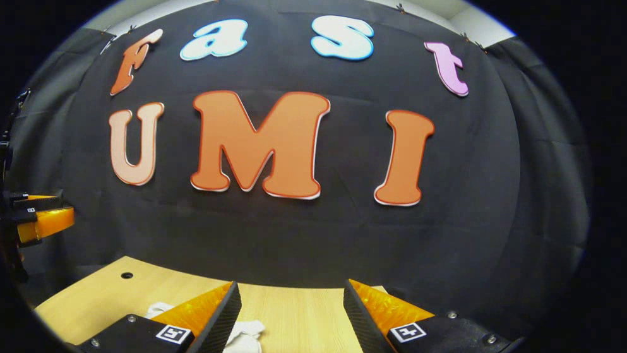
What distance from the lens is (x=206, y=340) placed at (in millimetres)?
53

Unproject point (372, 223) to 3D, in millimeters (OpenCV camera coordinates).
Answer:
(176, 152, 565)

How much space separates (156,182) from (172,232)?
20.0 cm

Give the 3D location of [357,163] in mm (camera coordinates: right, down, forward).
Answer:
(118, -39, 527)

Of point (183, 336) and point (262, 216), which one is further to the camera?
point (262, 216)

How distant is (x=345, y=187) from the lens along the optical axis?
1.758ft

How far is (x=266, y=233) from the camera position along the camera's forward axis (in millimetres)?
549

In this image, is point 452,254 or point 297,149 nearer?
point 297,149

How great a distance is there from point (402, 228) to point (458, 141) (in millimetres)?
386

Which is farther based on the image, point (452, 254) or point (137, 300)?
point (452, 254)

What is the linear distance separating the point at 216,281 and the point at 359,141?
2.367 ft

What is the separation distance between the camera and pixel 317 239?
0.565m

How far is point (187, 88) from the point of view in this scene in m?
0.460

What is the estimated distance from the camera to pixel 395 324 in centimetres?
7.0

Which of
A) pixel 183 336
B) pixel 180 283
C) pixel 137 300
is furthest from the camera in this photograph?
pixel 180 283

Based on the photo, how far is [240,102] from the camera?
48.1cm

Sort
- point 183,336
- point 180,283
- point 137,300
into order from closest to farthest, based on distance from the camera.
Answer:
point 183,336, point 137,300, point 180,283

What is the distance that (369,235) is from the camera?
1.887 ft

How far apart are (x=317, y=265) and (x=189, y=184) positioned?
488mm

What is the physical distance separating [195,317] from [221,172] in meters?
0.475

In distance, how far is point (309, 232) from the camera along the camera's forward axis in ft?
1.831

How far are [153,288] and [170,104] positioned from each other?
2.408 ft

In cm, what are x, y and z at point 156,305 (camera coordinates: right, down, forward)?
(-45.1, 42.2, 33.4)
